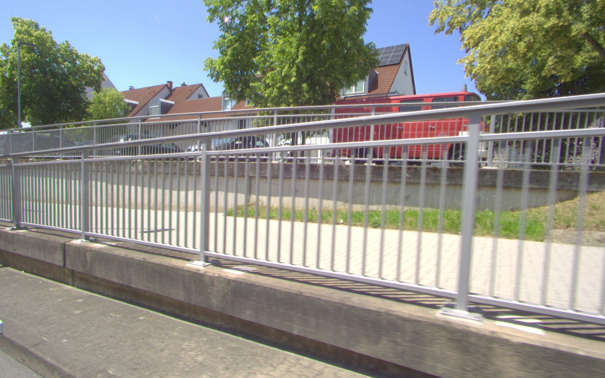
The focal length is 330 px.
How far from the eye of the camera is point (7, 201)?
241 inches

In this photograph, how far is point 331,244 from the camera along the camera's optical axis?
4789 millimetres

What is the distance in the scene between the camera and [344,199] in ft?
25.0

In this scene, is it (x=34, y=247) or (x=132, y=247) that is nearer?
(x=132, y=247)

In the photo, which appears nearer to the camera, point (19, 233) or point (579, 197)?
point (19, 233)

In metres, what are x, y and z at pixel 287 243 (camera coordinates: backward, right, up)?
(-4.81, -0.21, -0.76)

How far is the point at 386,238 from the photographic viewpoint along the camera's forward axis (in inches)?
206

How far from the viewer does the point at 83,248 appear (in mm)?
4335

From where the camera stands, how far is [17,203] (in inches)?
232

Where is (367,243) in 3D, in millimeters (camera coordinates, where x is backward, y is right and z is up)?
(-4843, 944, -769)

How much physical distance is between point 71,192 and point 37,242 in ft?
3.45

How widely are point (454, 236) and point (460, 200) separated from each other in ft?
5.47

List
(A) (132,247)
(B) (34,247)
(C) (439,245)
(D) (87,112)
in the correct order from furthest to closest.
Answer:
(D) (87,112)
(B) (34,247)
(C) (439,245)
(A) (132,247)

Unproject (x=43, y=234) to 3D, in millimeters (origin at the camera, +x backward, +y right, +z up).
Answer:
(-5156, -4059, -689)

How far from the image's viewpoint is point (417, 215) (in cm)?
637

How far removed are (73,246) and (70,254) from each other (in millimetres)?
118

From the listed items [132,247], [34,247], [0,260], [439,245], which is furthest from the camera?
[0,260]

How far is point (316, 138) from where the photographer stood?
1181 inches

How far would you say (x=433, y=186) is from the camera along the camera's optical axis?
7.01 metres

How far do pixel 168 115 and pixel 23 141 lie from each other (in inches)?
381

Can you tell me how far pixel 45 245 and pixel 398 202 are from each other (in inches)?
253

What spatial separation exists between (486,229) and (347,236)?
2243 mm
